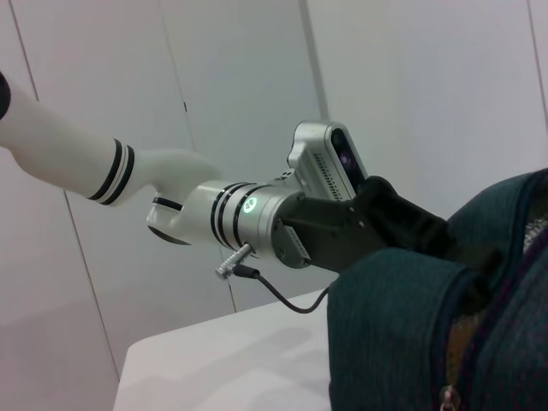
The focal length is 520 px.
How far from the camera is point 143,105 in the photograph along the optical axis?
1472 millimetres

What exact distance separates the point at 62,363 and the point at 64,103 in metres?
0.764

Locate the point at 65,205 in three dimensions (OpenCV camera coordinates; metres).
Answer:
(-0.618, -0.004, 1.507)

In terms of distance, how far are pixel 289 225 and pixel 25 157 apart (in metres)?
0.227

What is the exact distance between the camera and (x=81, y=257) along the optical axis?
1527mm

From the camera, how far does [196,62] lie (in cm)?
145.6

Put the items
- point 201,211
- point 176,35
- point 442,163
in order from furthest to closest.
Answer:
point 176,35 → point 442,163 → point 201,211

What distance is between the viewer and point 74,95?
57.71 inches

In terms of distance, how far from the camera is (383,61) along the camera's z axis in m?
1.047

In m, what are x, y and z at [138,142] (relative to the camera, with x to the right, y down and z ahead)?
(-0.405, -0.185, 1.488)

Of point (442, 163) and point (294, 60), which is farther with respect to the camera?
point (294, 60)

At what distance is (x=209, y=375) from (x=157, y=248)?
99.5 centimetres

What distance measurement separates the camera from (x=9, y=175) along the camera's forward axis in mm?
1483

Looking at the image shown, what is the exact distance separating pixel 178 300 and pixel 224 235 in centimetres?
116.8

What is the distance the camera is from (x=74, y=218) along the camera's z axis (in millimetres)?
1517

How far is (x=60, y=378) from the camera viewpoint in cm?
156.4

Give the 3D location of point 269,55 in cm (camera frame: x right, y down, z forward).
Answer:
(-3.0, -42.6, 145.6)

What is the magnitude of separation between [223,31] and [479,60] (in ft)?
2.837

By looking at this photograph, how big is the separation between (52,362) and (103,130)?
705 mm

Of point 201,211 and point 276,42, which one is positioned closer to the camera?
point 201,211

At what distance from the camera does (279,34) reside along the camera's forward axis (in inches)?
56.97

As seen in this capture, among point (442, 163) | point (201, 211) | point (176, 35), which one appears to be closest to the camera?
point (201, 211)

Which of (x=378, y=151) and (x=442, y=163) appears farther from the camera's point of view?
(x=378, y=151)
